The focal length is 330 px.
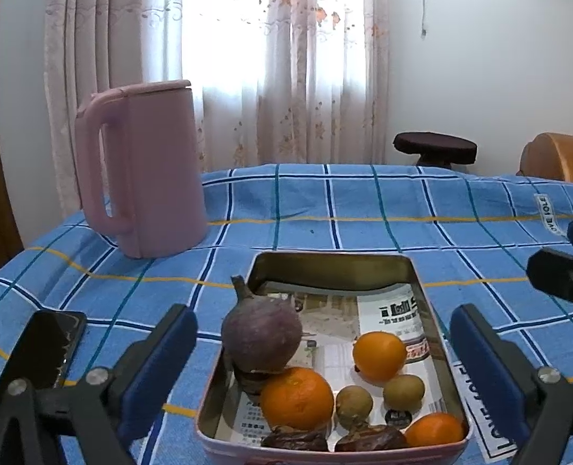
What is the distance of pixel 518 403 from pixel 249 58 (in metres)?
1.448

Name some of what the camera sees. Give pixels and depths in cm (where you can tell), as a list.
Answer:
- pink kettle (145,172): 35.8 cm
- black phone (49,347)
- stem (241,289): 20.0 cm
- pink rectangular tin (331,464): 13.3 cm

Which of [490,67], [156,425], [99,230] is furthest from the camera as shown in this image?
[490,67]

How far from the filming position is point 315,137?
5.854ft

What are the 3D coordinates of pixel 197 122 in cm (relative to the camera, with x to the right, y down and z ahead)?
(-33.8, -40.4, 113.8)

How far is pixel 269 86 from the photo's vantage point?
1.388 metres

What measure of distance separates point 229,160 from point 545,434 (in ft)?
4.429

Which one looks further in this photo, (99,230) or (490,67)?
(490,67)

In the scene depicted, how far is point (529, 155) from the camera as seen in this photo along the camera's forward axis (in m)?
1.562

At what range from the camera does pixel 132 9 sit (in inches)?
29.39

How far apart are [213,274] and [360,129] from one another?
2.049 metres

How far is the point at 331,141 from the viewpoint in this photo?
74.55 inches

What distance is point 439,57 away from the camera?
6.895 ft

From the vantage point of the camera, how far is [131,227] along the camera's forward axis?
374mm

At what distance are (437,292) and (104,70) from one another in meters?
0.981

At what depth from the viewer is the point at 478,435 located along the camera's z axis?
16.0 cm

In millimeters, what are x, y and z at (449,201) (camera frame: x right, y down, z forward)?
(256, -48, 465)

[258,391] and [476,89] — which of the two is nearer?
[258,391]
